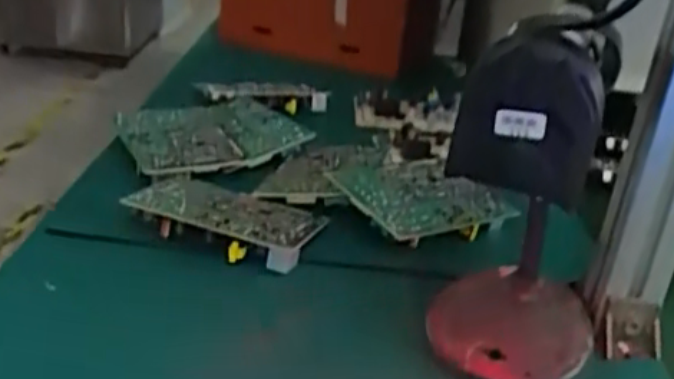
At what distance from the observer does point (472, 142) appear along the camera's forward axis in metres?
0.430

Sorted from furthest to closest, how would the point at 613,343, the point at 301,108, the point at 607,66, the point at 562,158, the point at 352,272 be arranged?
the point at 301,108
the point at 352,272
the point at 613,343
the point at 607,66
the point at 562,158

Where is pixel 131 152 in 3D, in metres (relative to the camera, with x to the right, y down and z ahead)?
(-0.179, -0.032, 0.695)

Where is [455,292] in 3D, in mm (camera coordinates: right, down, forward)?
(85, 74, 580)

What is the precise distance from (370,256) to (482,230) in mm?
109

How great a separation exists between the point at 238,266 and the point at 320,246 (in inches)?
2.61

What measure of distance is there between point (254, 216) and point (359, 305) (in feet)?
0.349

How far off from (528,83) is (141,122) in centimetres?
45.0

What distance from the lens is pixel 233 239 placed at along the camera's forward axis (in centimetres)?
57.9

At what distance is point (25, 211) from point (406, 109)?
5.042ft

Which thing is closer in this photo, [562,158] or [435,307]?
[562,158]

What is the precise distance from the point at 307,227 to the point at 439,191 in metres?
0.125

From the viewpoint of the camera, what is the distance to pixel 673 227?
519 millimetres

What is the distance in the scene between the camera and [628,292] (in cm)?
54.1

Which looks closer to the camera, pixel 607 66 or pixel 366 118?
pixel 607 66

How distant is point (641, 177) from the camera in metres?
0.518

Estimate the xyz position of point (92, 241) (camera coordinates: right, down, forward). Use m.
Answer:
(-0.182, 0.039, 0.595)

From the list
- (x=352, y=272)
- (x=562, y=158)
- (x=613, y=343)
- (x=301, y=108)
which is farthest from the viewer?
(x=301, y=108)

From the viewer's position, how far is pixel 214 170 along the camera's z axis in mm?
704

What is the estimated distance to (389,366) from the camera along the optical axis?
54.5 cm

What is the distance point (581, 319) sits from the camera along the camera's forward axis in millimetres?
542

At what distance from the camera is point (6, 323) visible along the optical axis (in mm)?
522

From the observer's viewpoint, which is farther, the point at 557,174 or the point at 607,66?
the point at 607,66
